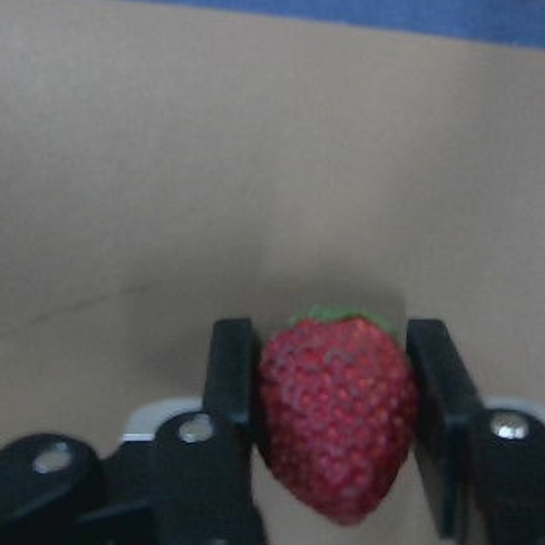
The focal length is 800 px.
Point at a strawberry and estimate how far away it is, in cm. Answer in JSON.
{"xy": [337, 385], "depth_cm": 12.9}
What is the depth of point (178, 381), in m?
0.15
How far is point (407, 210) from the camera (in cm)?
14.8
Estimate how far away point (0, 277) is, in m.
0.15
